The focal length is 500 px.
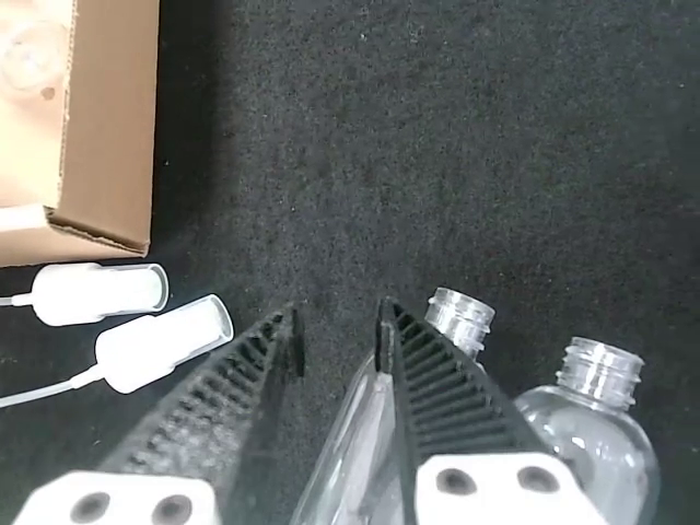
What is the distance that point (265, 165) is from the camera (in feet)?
0.637

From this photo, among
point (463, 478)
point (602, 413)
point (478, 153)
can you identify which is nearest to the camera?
point (463, 478)

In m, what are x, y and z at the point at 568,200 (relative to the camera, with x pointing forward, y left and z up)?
(0.167, -0.076, 0.019)

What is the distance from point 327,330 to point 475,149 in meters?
0.084

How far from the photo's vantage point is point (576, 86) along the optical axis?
0.568ft

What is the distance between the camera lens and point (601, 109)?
0.170m

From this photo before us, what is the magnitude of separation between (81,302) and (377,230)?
0.346 feet

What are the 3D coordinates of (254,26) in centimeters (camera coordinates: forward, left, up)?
(20.7, 3.7, 9.6)

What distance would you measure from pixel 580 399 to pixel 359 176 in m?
0.103

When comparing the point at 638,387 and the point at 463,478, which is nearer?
the point at 463,478

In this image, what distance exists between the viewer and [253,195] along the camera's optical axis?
19.3 cm

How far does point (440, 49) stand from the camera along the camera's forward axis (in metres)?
0.187

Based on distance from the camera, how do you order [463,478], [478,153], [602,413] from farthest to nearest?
[478,153] > [602,413] > [463,478]

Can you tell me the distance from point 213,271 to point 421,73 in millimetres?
109

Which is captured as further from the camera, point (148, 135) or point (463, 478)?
point (148, 135)

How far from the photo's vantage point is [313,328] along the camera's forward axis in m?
0.178

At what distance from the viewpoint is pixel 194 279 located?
0.629ft

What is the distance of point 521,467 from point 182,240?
154 millimetres

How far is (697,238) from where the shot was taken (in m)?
0.156

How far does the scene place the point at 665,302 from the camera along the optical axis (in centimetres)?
15.5

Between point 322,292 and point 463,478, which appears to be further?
point 322,292

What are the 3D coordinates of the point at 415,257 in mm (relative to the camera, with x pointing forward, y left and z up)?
(175, -26, 0)

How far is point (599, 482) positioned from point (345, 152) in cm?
13.1
